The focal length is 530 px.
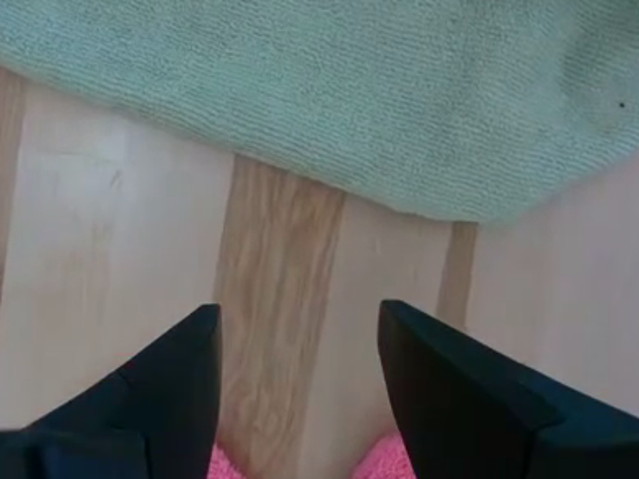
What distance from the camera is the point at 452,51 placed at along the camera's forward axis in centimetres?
21.3

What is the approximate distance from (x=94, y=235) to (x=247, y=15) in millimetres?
107

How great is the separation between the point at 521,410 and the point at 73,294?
0.19m

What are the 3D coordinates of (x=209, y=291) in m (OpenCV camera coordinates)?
(-0.045, 0.021, 0.214)

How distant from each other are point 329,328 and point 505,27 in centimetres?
13.6

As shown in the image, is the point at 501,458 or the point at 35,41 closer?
the point at 501,458

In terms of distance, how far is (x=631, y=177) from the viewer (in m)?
0.23

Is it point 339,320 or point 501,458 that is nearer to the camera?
point 501,458

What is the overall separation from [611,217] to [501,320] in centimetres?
5.9

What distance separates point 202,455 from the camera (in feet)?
0.28

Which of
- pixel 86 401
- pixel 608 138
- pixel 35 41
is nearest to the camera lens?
pixel 86 401

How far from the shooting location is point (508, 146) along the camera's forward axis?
0.716 feet

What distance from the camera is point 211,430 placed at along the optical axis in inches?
3.53

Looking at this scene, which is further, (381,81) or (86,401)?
(381,81)

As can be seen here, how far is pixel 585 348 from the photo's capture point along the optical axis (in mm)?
230

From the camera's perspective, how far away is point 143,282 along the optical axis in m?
0.21

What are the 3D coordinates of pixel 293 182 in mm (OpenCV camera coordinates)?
(-11, -23, 213)

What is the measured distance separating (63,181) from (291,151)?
3.67 inches

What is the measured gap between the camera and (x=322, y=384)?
0.22 m

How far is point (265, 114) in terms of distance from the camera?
19.9 centimetres

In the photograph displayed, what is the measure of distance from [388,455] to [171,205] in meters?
0.13

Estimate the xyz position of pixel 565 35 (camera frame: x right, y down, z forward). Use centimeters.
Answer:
(9.3, -7.8, 21.5)

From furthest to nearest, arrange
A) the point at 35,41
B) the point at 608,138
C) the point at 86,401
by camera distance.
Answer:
1. the point at 608,138
2. the point at 35,41
3. the point at 86,401
